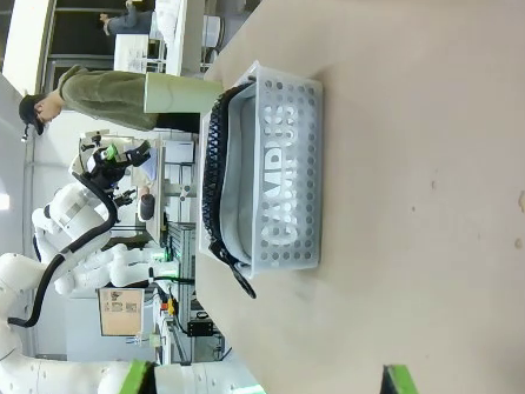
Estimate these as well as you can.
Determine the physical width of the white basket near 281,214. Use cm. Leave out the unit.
8.2
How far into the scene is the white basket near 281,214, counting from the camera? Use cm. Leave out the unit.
42.7
